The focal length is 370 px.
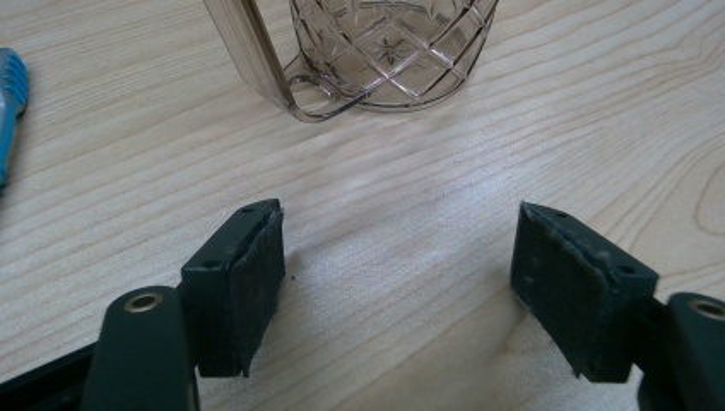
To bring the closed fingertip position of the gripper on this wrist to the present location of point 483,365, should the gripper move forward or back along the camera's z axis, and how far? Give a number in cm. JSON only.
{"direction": "back", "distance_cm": 2.0}

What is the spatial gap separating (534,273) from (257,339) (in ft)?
0.200

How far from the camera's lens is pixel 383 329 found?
0.098m

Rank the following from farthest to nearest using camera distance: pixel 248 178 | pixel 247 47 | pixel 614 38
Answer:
pixel 614 38 > pixel 248 178 > pixel 247 47

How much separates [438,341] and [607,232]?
2.53 inches

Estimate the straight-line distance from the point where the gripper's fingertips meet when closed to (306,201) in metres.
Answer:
0.029

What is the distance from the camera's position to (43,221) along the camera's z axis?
0.368 feet

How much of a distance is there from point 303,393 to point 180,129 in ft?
0.320

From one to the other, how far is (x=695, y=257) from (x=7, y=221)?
207mm

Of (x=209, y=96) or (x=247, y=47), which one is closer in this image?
(x=247, y=47)

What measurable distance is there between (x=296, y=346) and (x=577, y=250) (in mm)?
69

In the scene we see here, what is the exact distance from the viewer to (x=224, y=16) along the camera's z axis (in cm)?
9.2

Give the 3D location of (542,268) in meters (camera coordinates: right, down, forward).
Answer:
(0.039, 0.013, 0.079)

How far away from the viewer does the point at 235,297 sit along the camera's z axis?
6.5 cm

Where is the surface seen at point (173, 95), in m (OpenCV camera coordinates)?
(-0.072, -0.042, 0.140)

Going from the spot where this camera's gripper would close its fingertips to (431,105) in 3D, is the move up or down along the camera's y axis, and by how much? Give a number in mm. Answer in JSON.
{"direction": "up", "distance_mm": 45}

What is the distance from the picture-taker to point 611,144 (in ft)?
0.429

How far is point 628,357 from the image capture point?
6.5 cm

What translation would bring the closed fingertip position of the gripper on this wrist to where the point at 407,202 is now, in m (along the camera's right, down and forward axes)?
(0.005, -0.008, 0.004)

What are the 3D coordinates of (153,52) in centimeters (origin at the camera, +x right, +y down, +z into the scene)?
(-8.6, -6.3, 15.2)

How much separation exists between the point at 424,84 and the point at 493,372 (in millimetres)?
90

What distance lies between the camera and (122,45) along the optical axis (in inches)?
6.04

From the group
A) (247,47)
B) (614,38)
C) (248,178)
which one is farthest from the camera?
(614,38)

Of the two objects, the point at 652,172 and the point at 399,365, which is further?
the point at 652,172

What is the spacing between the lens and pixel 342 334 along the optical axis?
0.319 ft

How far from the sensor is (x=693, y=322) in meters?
0.056

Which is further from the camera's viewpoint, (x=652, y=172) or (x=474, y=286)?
(x=652, y=172)
